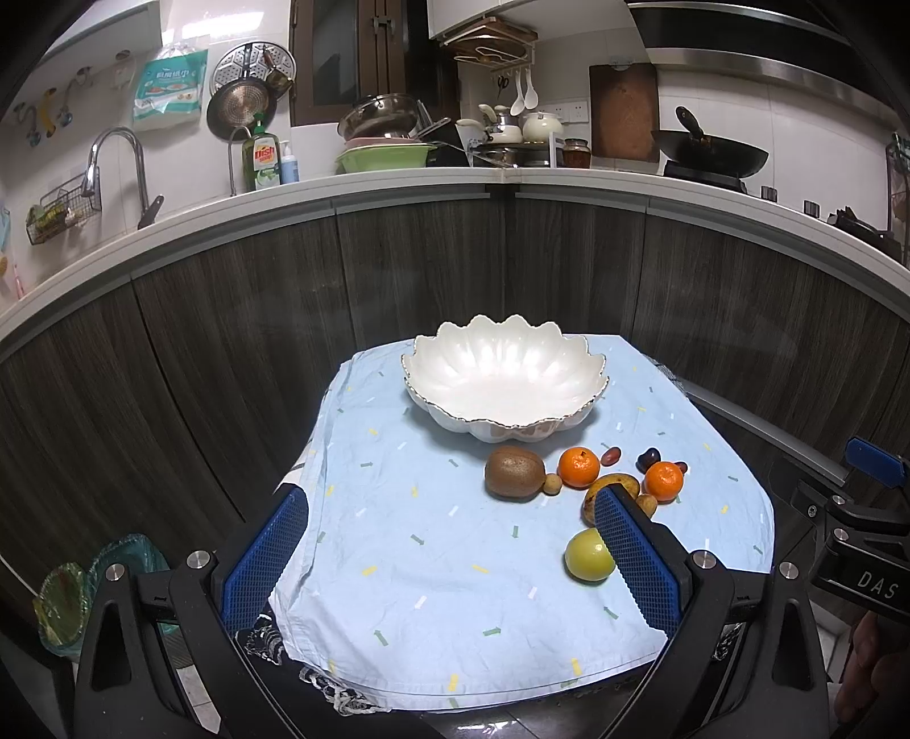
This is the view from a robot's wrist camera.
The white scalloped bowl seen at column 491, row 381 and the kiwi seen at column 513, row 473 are 22.6 centimetres apart.
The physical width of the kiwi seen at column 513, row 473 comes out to 6.1 centimetres.
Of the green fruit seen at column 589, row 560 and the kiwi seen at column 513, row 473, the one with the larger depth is the kiwi.
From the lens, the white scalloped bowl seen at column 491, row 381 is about 53.7 centimetres away.
